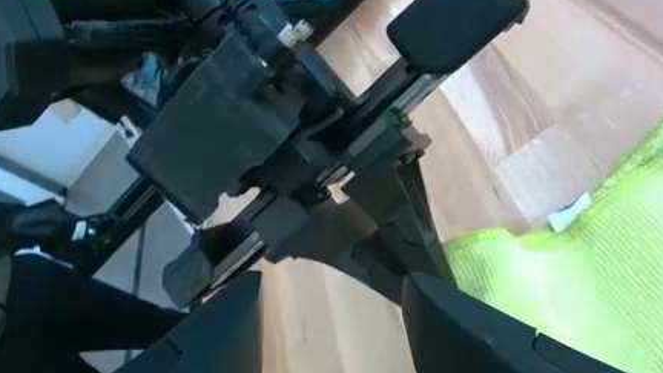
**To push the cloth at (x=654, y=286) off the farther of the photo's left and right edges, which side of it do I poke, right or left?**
right

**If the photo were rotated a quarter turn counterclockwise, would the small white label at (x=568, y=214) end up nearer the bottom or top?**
top

